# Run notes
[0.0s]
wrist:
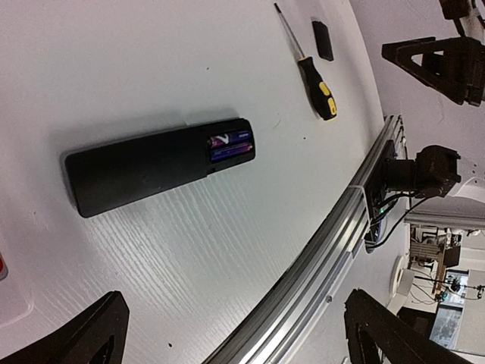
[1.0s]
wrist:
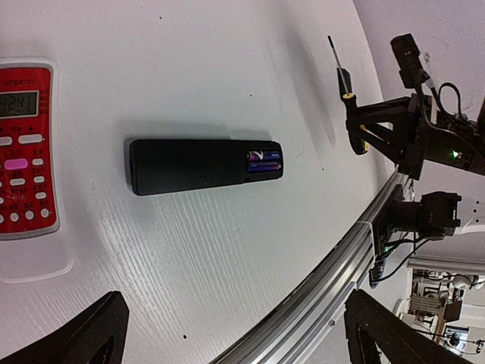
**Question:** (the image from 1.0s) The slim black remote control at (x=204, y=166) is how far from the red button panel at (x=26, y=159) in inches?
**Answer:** I'd say 4.9 in.

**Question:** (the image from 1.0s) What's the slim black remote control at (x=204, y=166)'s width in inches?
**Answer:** I'd estimate 1.5 in.

